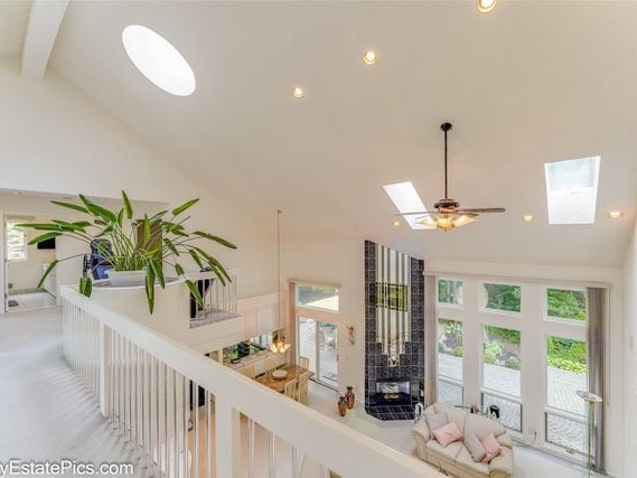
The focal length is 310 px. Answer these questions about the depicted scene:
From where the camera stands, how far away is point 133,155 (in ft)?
18.8

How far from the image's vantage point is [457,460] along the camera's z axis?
198 inches

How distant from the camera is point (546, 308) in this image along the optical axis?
5902 millimetres

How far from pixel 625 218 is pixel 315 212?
4.91 metres

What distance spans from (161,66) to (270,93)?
6.20ft

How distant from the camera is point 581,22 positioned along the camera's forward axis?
7.29ft

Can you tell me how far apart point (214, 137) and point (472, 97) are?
3839mm

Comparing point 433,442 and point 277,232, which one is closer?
point 433,442

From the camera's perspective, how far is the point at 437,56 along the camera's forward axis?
9.16 feet

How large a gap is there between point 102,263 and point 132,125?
8.90ft

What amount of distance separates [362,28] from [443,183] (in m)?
2.38

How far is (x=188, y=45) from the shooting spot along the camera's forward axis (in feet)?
11.6

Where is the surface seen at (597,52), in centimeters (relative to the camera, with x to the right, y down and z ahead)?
(217, -146, 237)

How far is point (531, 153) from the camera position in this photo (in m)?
3.45

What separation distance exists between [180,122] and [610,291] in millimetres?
7589

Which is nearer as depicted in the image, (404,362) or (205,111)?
(205,111)

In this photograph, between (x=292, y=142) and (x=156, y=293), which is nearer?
(x=156, y=293)

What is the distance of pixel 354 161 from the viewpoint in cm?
453

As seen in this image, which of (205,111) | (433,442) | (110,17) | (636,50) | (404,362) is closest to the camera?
(636,50)

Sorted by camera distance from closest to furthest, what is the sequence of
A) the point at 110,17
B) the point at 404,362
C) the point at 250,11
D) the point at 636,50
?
the point at 636,50 < the point at 250,11 < the point at 110,17 < the point at 404,362

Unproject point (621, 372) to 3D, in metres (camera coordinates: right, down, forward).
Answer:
(4.98, 2.19, 4.97)

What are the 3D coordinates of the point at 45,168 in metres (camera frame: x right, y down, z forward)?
(-4.11, -1.06, 4.74)

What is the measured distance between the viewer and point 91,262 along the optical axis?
4970 mm
